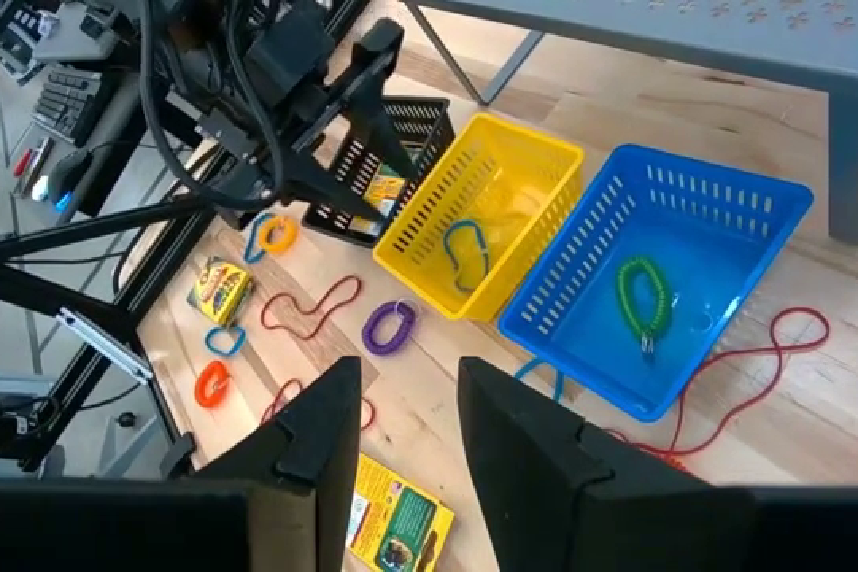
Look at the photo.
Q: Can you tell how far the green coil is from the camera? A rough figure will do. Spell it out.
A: Fourteen inches.
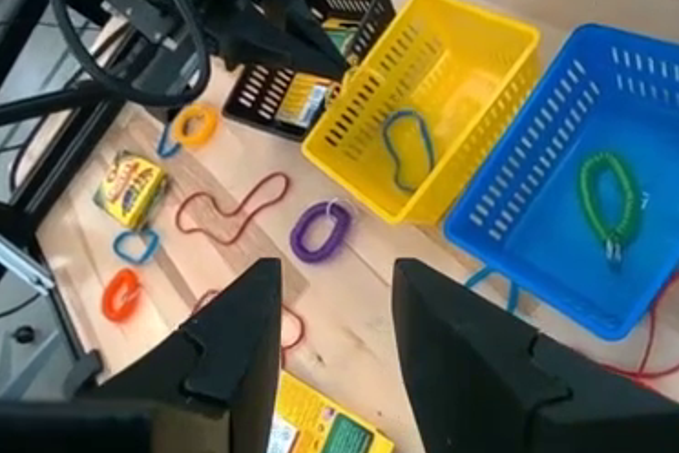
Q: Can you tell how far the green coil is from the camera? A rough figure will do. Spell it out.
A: Thirteen inches.
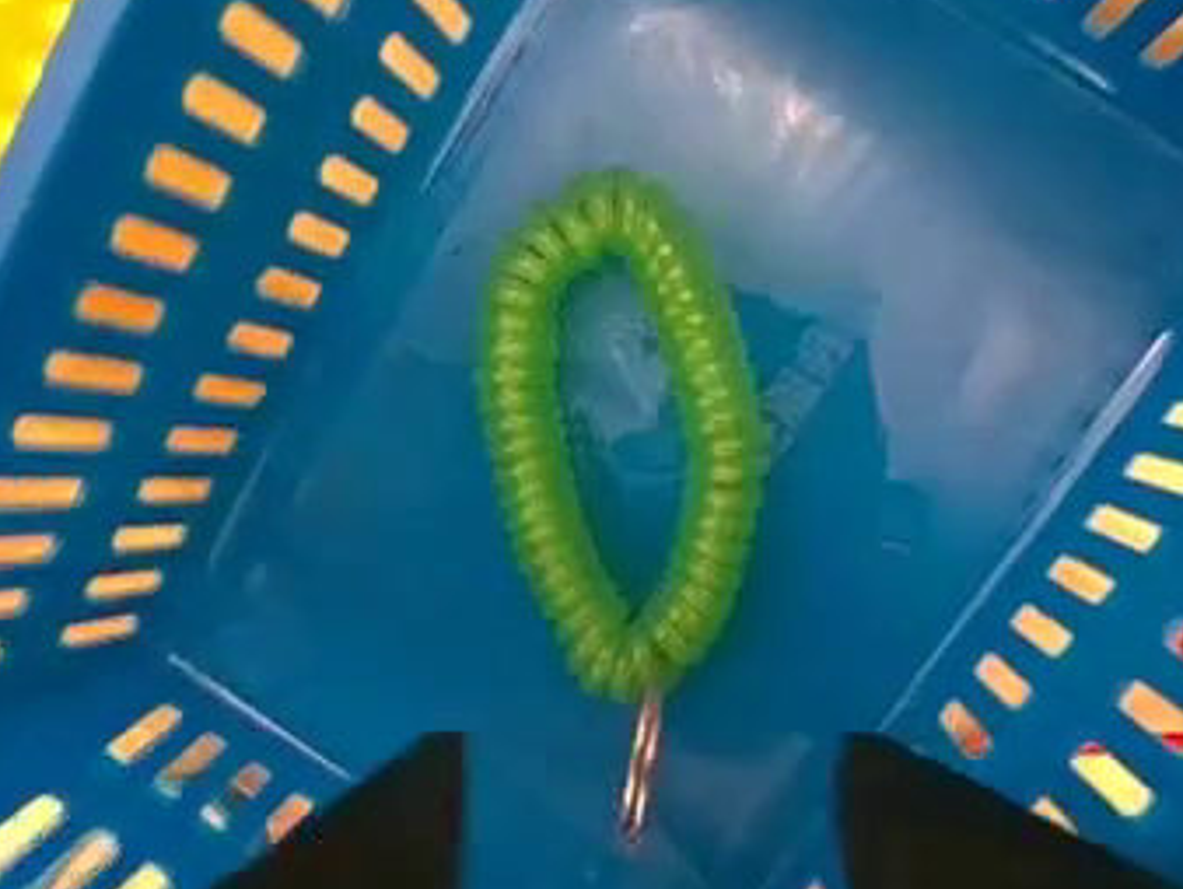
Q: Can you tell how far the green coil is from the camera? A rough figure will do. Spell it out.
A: Five inches.
